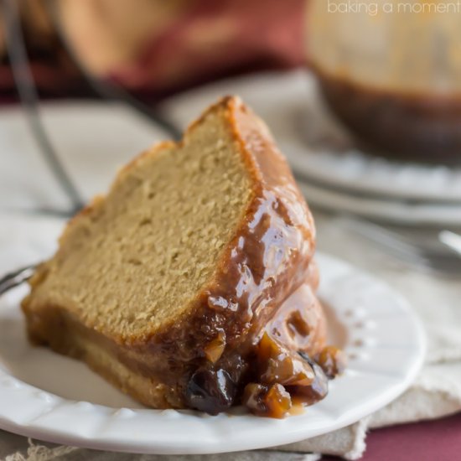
Tell me how far into the scene the bundt cake at (x=194, y=276) sits, measured from the camera.
[A] 0.720 meters [B] 0.377 meters [C] 0.197 meters
-> B
